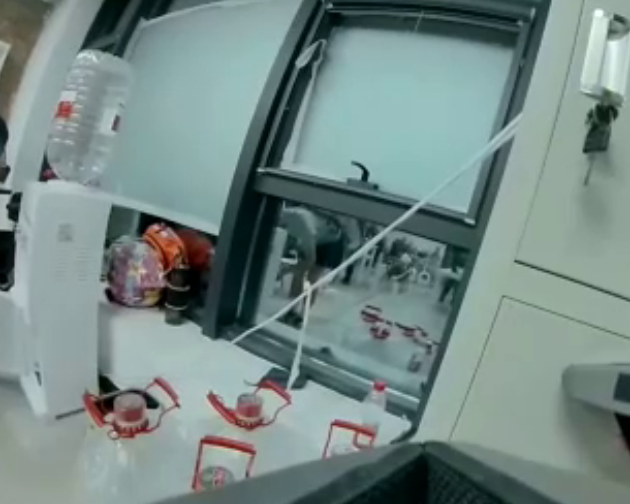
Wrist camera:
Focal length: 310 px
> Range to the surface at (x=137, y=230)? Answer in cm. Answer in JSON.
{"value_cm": 172.3}
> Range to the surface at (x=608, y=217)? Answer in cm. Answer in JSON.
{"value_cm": 17.7}
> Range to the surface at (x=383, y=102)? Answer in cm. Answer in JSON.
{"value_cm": 111.6}
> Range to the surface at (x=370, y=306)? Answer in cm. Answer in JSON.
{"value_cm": 121.2}
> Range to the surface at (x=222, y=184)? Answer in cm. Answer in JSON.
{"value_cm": 144.3}
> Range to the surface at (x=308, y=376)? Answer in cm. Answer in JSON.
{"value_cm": 112.7}
